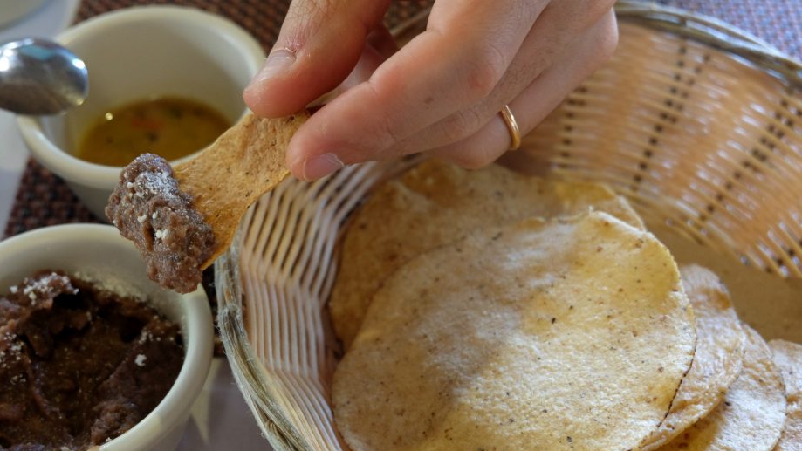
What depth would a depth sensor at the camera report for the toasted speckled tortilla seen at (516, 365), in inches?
13.4 in
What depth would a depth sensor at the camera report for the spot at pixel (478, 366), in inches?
13.5 in
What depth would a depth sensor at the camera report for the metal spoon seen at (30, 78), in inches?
15.6 in
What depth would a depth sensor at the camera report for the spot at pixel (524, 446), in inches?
12.7 in
